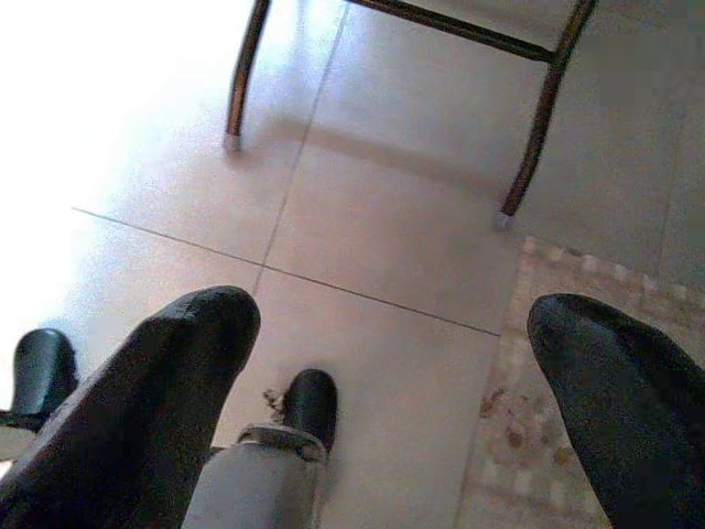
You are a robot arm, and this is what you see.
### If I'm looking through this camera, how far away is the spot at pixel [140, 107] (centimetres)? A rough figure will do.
About 64 centimetres.

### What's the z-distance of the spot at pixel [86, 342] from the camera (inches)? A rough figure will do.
About 23 inches.

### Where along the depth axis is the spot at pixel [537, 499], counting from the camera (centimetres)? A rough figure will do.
About 62 centimetres.

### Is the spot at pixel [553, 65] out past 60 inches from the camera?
No.

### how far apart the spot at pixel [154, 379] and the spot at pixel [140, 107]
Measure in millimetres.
About 689 millimetres.

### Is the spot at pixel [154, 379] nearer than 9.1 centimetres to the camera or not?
Yes.

